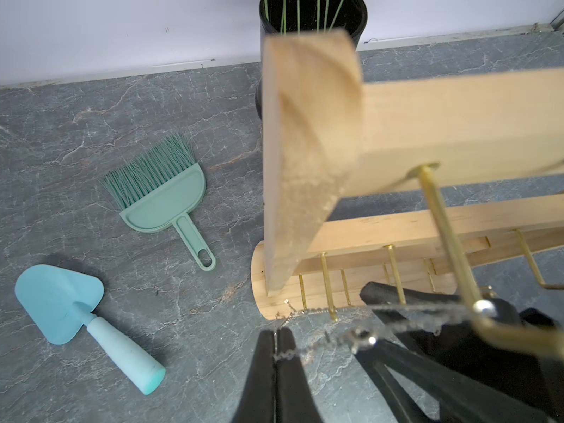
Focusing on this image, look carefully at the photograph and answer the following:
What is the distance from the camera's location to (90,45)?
37.8 centimetres

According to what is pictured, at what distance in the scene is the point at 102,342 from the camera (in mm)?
243

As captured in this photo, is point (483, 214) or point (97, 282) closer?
point (483, 214)

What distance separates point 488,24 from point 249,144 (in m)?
0.55

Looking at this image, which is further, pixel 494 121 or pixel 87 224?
pixel 87 224

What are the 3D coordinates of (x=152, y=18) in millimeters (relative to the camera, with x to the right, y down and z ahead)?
(-209, -290, 365)

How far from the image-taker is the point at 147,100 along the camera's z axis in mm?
383

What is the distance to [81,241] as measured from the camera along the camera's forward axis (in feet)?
0.98

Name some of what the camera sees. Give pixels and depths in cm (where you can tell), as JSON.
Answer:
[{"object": "blue trowel", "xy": [74, 312], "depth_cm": 26.6}, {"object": "chain", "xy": [315, 344]}, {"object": "green hand brush", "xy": [161, 190], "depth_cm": 32.2}]

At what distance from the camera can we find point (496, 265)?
32.8 cm

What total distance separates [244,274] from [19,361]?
265 millimetres

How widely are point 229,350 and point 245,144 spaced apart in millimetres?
264

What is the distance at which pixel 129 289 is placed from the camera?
0.28m

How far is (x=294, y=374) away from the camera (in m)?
0.07

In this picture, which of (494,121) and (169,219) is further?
(169,219)

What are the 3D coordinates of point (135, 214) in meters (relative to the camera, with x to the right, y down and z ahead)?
(-0.199, 0.004, 0.310)

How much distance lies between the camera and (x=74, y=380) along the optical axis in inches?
9.85

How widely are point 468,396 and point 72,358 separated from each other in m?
0.36
